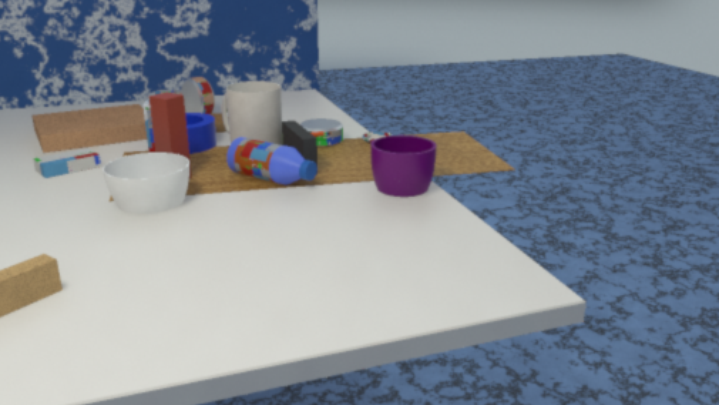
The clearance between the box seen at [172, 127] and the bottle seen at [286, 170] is 58 millimetres.
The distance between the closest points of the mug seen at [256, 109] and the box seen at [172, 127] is 110 millimetres.
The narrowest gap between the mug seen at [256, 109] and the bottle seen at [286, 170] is 29 millimetres.
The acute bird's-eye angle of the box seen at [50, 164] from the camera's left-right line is 41 degrees.
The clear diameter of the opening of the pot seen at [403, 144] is 92 millimetres.
